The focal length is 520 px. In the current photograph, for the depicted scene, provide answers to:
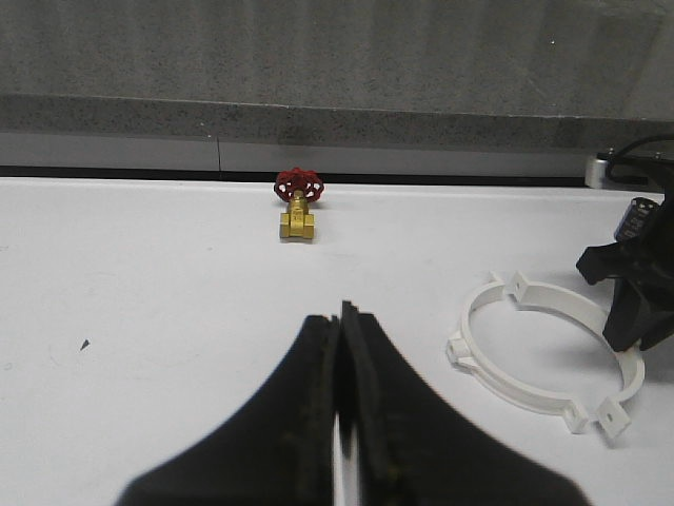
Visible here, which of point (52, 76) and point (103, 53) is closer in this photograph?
point (52, 76)

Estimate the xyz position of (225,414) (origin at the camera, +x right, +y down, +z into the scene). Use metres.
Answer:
(-0.078, 0.129, 0.362)

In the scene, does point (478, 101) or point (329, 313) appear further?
point (478, 101)

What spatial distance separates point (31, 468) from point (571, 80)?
661 millimetres

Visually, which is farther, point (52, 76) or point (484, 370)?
point (52, 76)

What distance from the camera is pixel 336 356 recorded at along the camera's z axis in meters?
0.109

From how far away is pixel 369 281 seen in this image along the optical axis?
47.8 cm

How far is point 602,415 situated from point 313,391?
0.359 meters

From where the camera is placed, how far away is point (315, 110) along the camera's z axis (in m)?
0.536

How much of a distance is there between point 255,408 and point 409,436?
24 mm

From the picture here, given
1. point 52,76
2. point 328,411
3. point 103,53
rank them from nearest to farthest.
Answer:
1. point 328,411
2. point 52,76
3. point 103,53

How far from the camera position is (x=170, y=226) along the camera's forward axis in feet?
1.695

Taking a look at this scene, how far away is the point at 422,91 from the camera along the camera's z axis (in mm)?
582

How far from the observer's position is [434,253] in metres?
0.517

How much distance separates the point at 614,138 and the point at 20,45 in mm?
678

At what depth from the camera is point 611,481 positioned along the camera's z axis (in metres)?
0.345

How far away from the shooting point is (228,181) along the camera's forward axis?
1.921 feet

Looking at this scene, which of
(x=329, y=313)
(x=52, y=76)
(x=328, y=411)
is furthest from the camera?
(x=52, y=76)

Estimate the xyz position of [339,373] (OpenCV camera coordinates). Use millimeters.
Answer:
(0, 31, 113)

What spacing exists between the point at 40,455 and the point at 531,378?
349mm

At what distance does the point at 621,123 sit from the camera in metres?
0.569

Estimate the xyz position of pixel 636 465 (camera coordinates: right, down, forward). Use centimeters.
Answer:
(20.4, 16.1, 35.4)

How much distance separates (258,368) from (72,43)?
1.509 feet
